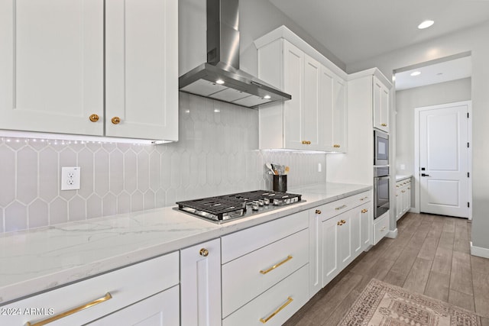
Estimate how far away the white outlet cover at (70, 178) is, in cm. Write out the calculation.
Opposite edges: (70, 166), (70, 190)
Actual size ≈ 12.3 cm
Size in pixels = 190 - 166 = 24 px
Focal length ≈ 230 px
Distance = focal length × actual size / size in pixels = 230 × 12.3 / 24 = 117.9 cm
